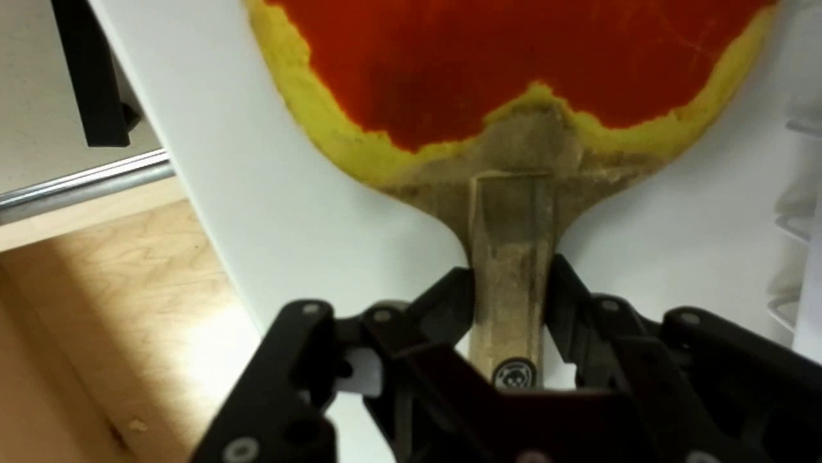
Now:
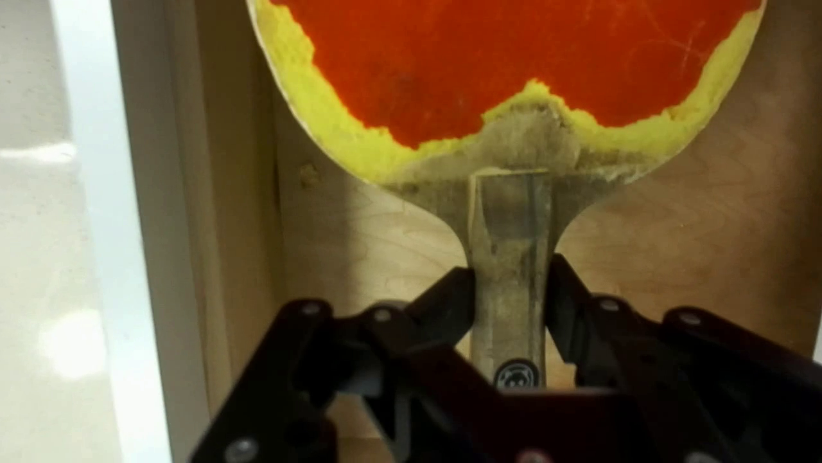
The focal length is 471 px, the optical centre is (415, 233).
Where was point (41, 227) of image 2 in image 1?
out of view
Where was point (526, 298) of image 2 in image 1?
moved
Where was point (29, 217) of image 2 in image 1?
out of view
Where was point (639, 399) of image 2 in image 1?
on the gripper
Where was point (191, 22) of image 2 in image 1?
out of view
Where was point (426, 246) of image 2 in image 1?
hidden
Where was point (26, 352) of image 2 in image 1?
out of view
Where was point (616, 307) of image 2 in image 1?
on the gripper
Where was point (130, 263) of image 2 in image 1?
out of view
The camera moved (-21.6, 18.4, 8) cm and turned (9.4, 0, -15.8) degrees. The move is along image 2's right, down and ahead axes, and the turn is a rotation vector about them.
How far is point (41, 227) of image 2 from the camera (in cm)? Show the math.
In image 1: out of view, so can't triangulate
Depth by eye ≈ 28.8 cm
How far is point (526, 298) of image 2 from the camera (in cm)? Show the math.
In image 1: it moved, so can't triangulate
Depth by eye ≈ 14.6 cm
